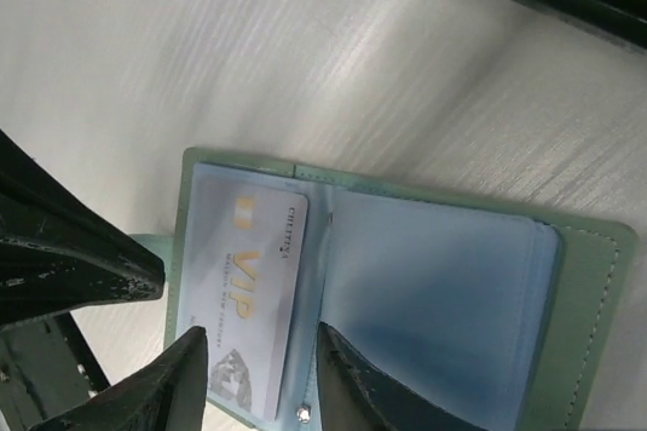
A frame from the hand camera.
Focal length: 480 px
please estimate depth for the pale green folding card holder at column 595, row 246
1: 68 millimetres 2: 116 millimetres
2
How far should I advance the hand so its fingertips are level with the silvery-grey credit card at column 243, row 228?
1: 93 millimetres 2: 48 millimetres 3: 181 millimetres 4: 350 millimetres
2
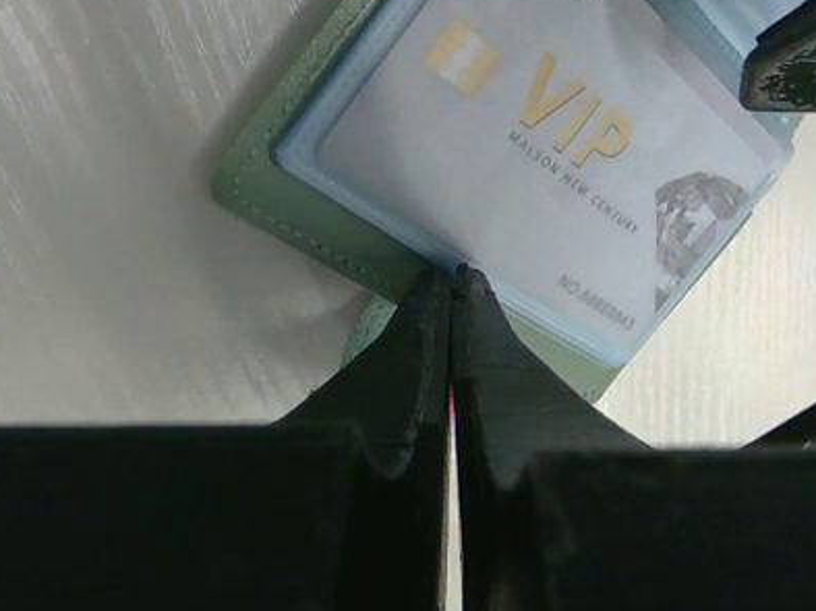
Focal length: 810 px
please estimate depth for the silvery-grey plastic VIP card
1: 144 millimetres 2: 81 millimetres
1
